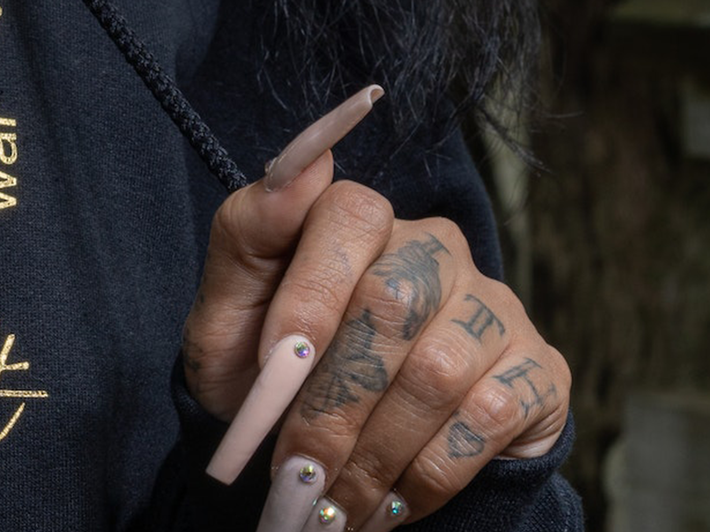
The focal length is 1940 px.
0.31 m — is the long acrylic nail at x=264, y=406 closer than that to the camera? no
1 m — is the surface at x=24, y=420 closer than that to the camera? yes
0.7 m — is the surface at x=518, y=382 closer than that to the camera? yes
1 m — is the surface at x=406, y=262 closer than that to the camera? yes
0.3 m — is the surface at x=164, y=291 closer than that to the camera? no
